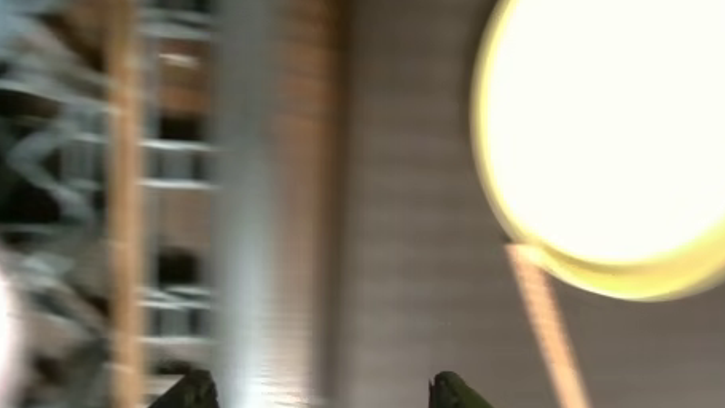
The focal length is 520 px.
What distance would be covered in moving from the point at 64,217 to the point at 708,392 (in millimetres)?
361

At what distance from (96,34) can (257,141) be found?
0.253ft

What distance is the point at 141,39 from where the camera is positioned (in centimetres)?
20.0

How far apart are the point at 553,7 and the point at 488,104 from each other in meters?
0.055

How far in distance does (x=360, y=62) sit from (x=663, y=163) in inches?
6.78

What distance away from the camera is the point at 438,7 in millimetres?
245

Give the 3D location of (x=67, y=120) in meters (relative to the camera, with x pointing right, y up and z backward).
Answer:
(-0.116, 0.033, -0.193)

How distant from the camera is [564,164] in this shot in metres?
0.269

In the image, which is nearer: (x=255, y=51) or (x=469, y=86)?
(x=255, y=51)

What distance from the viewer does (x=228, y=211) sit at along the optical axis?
0.735 feet

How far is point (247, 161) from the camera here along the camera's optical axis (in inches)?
8.88

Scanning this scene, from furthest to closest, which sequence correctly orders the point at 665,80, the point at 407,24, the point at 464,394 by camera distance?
the point at 665,80 > the point at 407,24 > the point at 464,394

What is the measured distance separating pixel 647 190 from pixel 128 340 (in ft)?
0.881

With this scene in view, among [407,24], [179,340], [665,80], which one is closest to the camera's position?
[179,340]

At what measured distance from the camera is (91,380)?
213 millimetres

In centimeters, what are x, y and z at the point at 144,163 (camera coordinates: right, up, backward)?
(-8.9, 1.7, -20.4)

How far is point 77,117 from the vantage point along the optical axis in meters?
0.194

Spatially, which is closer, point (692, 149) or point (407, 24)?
point (407, 24)

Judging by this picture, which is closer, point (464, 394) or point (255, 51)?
point (464, 394)

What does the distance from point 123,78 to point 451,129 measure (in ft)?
0.487

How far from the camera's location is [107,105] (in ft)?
0.648

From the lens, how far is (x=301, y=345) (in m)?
0.245

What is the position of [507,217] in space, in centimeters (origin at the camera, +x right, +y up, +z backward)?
(7.1, -0.7, -26.7)
